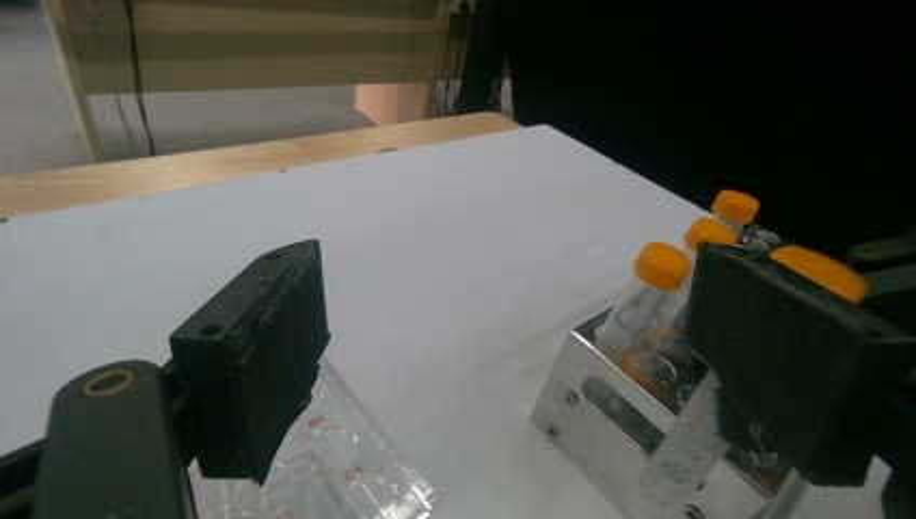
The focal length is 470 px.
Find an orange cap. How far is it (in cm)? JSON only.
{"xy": [662, 264], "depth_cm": 19.3}
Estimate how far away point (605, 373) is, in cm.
22.1
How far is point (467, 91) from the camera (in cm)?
160.0
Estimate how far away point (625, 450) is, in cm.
22.4
